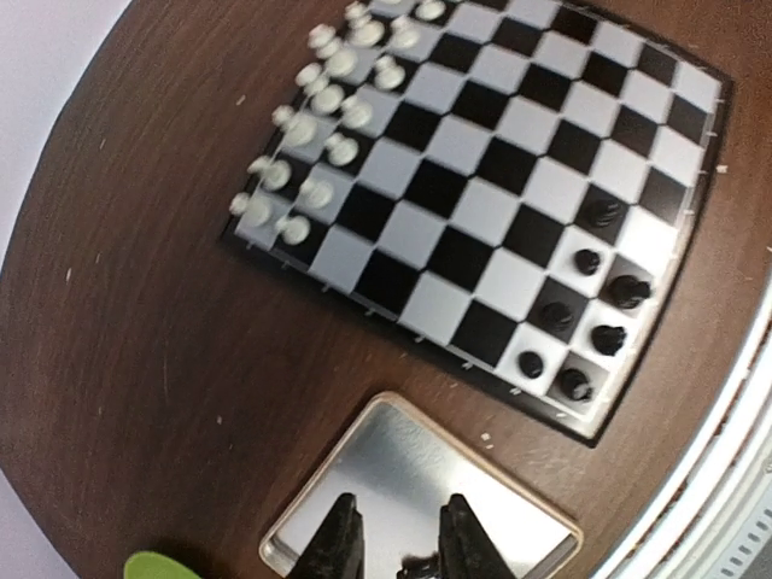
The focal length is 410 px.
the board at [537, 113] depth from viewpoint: 8.8in.
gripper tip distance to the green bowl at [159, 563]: 13.4in.
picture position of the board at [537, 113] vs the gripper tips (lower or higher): Higher.
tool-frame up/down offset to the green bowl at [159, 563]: 9.7in down.
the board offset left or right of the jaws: 3.3in right.
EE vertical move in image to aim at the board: Up.
